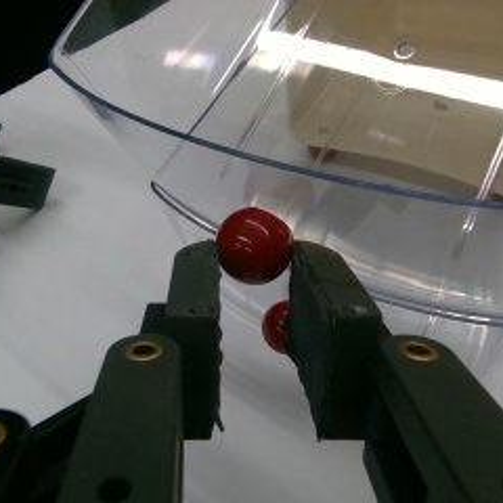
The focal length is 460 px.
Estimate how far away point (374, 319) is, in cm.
7.4
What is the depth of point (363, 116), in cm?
24.5
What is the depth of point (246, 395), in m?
0.17
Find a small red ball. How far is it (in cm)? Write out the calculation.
Pixel: (252, 239)
Edge pixels: (219, 246), (292, 246)
Apparent size = 292 - 219 = 73 px
Real size ≈ 1.7 cm
Depth = focal length * real size / apparent size = 460 * 1.7 / 73 = 10.7 cm
